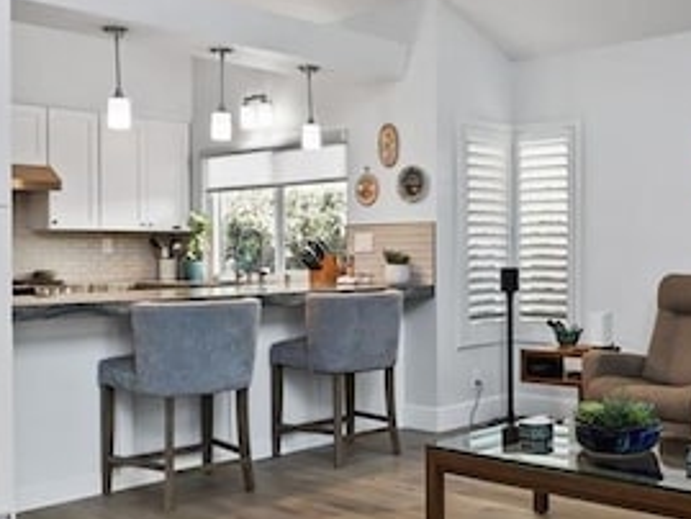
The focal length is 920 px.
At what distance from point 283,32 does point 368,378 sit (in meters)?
2.30

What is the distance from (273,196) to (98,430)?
379 centimetres

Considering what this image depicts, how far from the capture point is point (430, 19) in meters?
6.11

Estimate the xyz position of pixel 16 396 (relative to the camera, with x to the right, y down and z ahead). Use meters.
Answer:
(-1.47, 0.63, 4.58)

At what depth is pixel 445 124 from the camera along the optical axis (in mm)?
6130

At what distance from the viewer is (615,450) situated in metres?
3.26

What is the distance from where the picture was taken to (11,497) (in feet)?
14.0

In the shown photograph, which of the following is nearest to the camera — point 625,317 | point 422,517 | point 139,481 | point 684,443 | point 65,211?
point 684,443

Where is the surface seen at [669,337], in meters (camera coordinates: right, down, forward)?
(1.90, 0.46, 5.17)

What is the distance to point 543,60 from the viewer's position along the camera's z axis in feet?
21.1

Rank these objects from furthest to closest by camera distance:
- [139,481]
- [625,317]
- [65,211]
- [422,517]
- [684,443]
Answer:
[65,211] > [625,317] > [139,481] > [422,517] > [684,443]

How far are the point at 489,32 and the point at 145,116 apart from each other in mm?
3377

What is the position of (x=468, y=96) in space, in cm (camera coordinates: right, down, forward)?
(86, -113, 629)

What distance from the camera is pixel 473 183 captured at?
6292mm

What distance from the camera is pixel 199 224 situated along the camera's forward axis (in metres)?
8.07

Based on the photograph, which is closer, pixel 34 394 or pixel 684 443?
pixel 684 443

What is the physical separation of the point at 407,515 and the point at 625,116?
10.4 ft

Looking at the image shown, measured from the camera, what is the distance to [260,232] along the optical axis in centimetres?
848

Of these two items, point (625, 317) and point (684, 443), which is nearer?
point (684, 443)

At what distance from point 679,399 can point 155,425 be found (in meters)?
2.71

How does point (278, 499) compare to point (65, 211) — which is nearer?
point (278, 499)

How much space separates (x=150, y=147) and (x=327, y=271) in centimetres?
267

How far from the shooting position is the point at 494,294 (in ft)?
21.1
